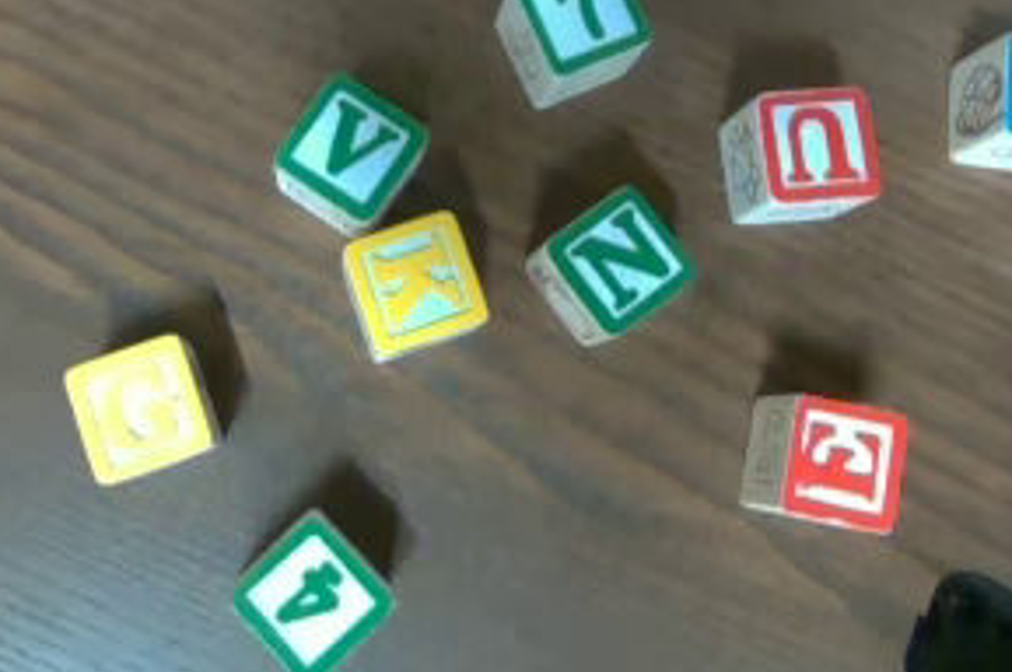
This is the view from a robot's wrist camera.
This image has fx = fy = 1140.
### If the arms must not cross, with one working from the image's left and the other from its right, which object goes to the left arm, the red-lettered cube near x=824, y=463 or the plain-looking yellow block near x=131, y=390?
the plain-looking yellow block

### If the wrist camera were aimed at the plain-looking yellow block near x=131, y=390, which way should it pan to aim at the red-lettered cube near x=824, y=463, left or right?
right

